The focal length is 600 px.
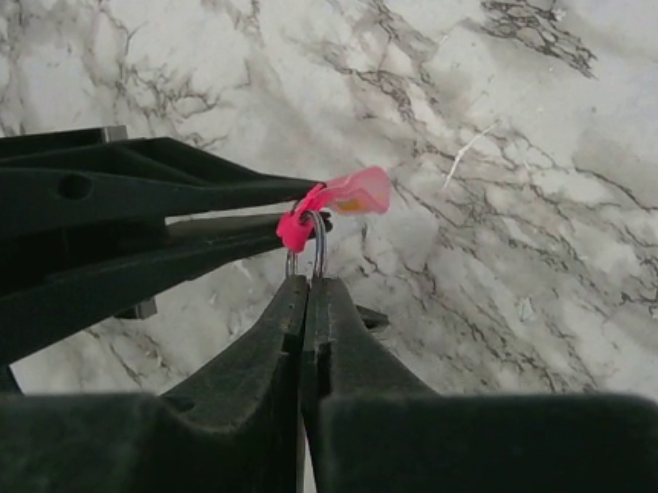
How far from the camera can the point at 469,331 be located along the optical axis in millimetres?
289

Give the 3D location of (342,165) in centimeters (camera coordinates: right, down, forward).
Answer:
(0.8, -4.4, 32.8)

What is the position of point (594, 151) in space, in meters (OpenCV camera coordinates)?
(0.124, -0.044, 0.276)

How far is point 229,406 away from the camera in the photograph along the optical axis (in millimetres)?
74

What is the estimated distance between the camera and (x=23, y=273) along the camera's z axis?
18.6cm

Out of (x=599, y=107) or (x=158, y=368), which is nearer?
(x=599, y=107)

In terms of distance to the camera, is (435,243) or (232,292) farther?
(232,292)

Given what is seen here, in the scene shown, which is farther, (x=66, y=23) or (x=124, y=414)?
(x=66, y=23)

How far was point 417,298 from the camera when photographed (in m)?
0.30

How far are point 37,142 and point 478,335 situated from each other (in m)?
0.21

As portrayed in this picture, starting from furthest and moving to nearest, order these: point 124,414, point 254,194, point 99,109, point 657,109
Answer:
point 99,109
point 657,109
point 254,194
point 124,414

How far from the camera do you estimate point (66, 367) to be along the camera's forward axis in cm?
38.8

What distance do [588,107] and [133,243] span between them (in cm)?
21.4

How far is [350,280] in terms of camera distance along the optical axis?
12.48 inches

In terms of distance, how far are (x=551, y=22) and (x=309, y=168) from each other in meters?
0.15

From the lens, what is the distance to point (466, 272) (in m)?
0.29

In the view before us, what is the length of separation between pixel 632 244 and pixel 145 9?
1.111 feet

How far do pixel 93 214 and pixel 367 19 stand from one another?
0.21m

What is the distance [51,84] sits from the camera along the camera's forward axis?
433 mm

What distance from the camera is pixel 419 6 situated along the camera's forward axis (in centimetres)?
32.3

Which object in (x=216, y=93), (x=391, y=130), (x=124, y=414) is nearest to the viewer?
(x=124, y=414)

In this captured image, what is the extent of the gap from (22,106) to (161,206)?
320mm

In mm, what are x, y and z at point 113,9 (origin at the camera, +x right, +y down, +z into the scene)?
(-153, -168, 418)
